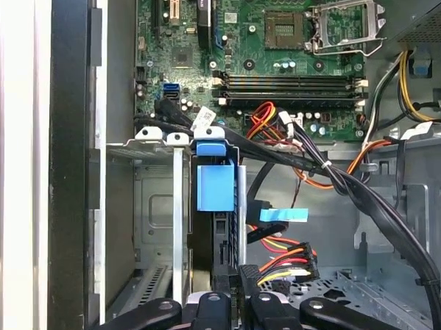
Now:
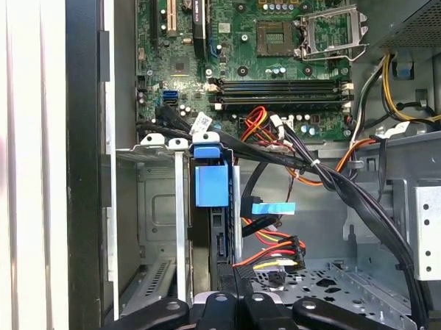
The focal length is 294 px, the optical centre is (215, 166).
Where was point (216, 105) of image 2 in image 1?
[220, 100]
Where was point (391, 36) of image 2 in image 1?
[411, 29]
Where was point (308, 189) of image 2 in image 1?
[316, 193]
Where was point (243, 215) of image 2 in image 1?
[249, 222]
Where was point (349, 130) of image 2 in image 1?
[361, 130]
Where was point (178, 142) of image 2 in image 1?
[177, 137]
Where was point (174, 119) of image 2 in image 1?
[174, 113]
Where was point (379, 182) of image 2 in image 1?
[396, 187]
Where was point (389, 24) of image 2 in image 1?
[410, 16]
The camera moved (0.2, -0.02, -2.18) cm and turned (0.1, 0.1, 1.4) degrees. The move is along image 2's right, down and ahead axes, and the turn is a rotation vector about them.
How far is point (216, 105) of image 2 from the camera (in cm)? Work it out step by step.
In image 1: (220, 100)
Lens distortion: small
With the camera's turn undone = (220, 100) rotated by (-0.1, -0.1, -1.4) degrees = (218, 100)
Disparity in y = 100 - 105 = -5 px, too small to triangulate
Estimated depth ≈ 30.8 cm
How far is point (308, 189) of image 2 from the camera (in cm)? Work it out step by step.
In image 1: (316, 193)
Lens distortion: small
With the camera's turn undone = (316, 193) rotated by (-0.1, -0.1, -1.4) degrees = (316, 191)
Disparity in x = 316 - 308 = 8 px, too small to triangulate
Estimated depth ≈ 34.7 cm
